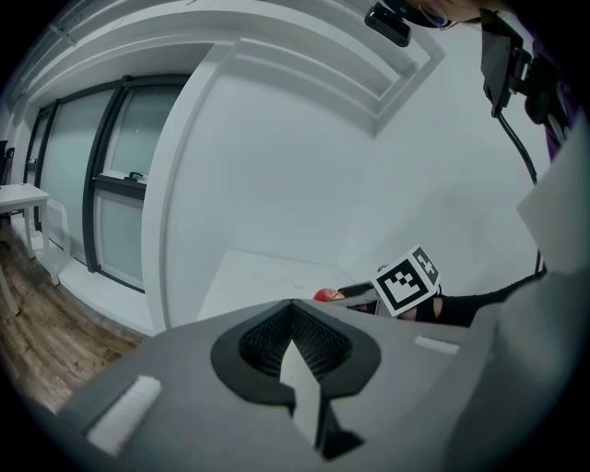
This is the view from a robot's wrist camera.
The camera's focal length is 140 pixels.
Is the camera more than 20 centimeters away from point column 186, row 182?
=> yep
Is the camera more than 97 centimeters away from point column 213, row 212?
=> nope
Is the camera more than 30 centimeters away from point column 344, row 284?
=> yep
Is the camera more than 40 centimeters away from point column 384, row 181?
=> yep
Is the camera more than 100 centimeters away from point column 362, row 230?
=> nope
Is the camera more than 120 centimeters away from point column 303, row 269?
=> nope
